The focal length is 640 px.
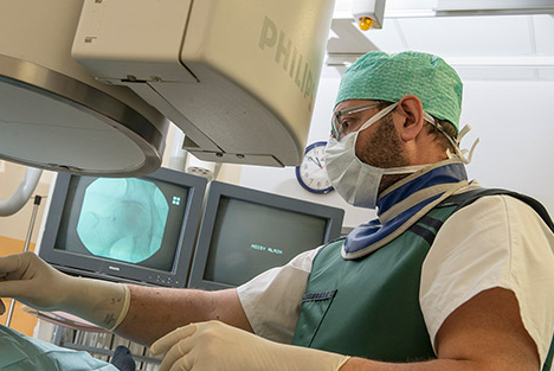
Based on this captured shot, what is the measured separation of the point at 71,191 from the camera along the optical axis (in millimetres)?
3063

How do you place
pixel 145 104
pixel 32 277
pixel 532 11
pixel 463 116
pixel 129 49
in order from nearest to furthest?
pixel 129 49 < pixel 145 104 < pixel 32 277 < pixel 532 11 < pixel 463 116

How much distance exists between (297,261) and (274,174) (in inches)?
112

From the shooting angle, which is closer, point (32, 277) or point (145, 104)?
point (145, 104)

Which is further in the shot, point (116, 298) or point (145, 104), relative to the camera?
point (116, 298)

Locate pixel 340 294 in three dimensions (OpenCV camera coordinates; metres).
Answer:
(0.14, 0.23, 1.37)

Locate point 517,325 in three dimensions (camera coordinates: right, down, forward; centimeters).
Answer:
(38, 22, 101)

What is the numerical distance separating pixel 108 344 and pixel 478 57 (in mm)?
2766

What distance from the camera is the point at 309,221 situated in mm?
3402

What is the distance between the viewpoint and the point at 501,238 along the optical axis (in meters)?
1.09

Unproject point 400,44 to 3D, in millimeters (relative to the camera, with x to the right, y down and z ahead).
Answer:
(781, -889, 4084)

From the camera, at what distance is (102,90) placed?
2.46 feet

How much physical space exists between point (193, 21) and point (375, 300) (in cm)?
76

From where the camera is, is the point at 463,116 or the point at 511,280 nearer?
the point at 511,280

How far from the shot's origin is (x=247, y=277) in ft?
10.8

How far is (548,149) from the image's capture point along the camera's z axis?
3917 millimetres

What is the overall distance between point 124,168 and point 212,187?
7.62ft

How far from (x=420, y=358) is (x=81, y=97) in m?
0.77

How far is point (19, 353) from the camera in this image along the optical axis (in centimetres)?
101

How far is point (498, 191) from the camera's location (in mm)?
1228

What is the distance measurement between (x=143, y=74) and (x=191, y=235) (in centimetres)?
259

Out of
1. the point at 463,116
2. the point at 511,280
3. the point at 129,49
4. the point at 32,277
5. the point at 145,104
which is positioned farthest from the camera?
the point at 463,116

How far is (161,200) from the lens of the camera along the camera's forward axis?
128 inches
